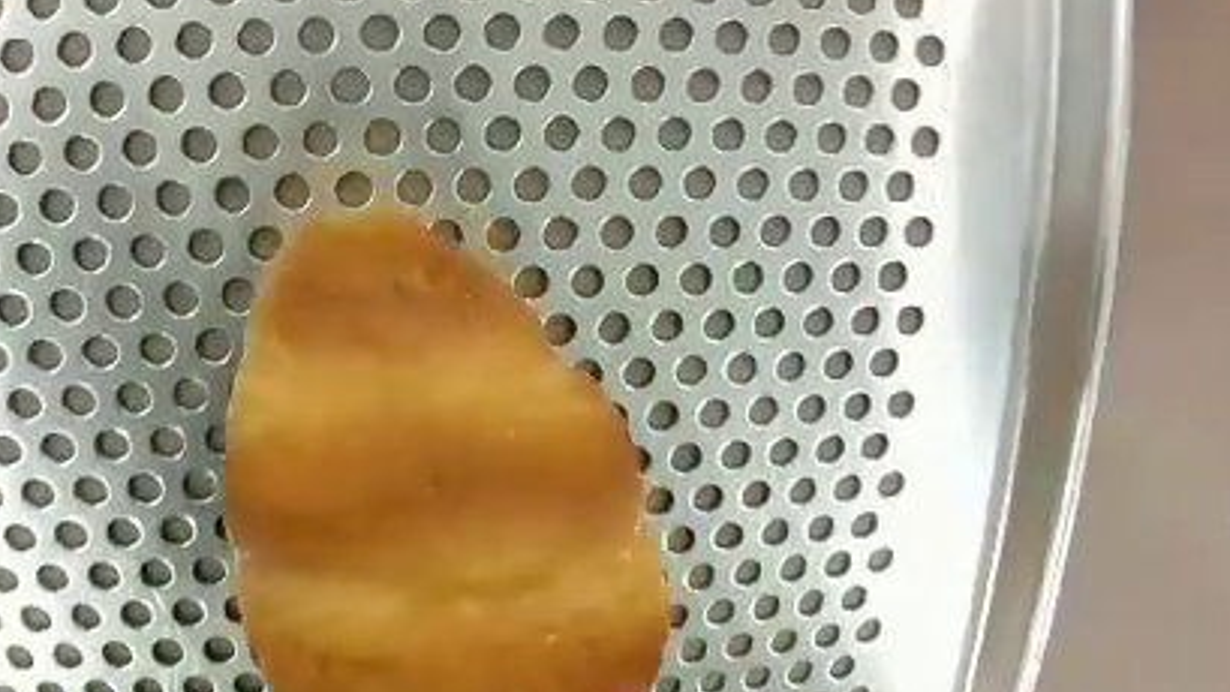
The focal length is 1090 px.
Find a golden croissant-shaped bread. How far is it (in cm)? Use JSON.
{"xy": [449, 567], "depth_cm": 10.5}
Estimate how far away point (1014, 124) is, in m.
0.152
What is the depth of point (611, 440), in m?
0.114
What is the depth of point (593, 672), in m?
0.108
